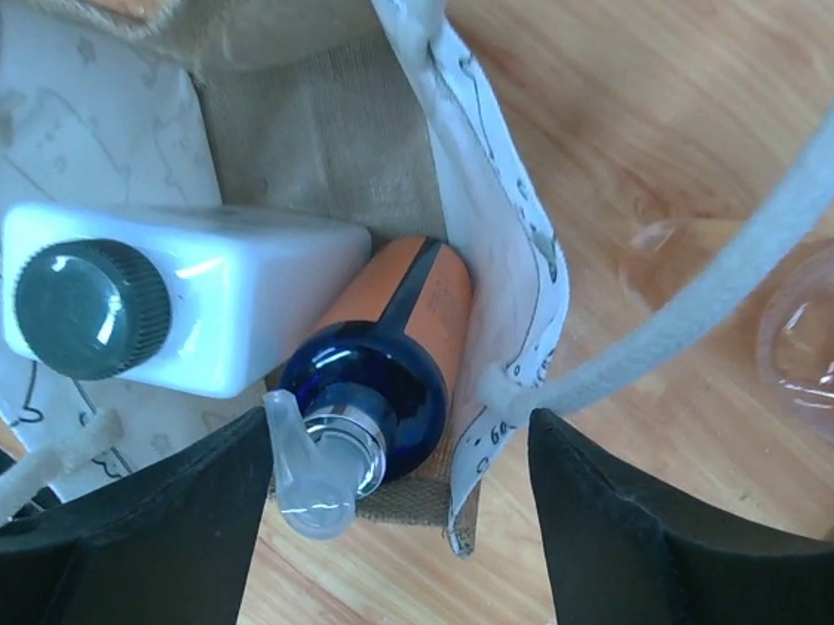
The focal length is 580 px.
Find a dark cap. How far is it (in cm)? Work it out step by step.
Pixel: (94, 306)
Endpoints: (15, 309), (169, 309)
Size in pixels = 169 - 15 = 154 px
Actual size: about 3.7 cm
Distance = focal length * actual size / size in pixels = 580 * 3.7 / 154 = 13.9 cm
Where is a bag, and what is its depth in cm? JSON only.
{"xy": [350, 109], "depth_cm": 29.2}
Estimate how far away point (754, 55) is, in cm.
26.8
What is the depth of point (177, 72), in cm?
27.8
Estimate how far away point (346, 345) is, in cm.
17.0
